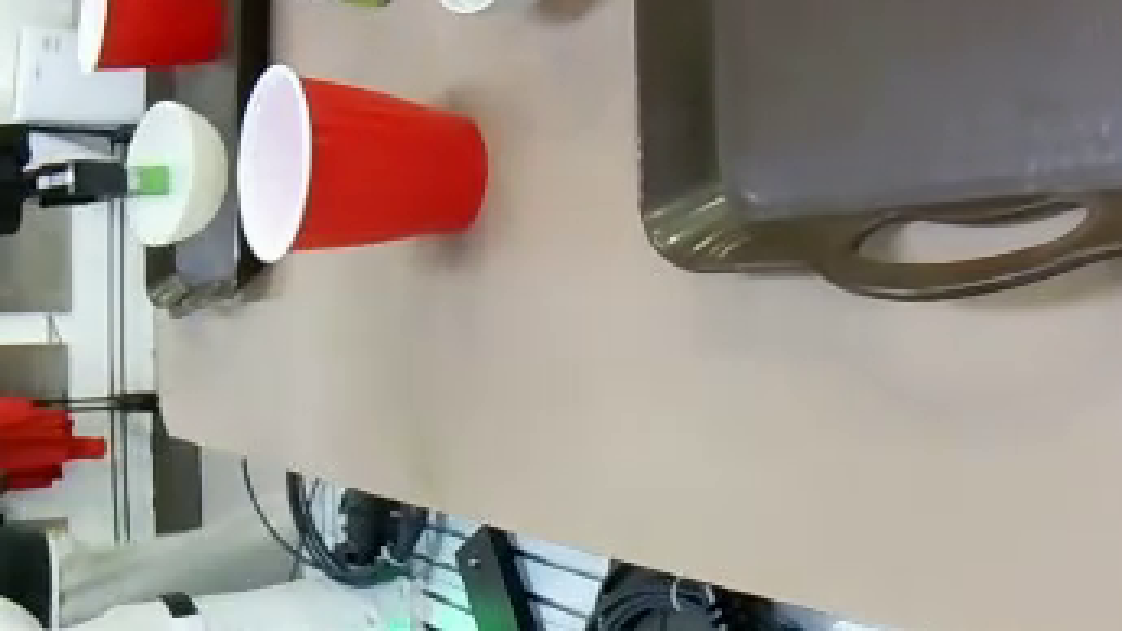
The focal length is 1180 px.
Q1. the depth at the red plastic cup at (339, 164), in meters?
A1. I'd estimate 0.544 meters.

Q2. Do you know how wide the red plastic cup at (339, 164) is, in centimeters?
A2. Maybe 7.8 centimeters.

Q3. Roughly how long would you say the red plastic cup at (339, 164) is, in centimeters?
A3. Probably 13.1 centimeters.

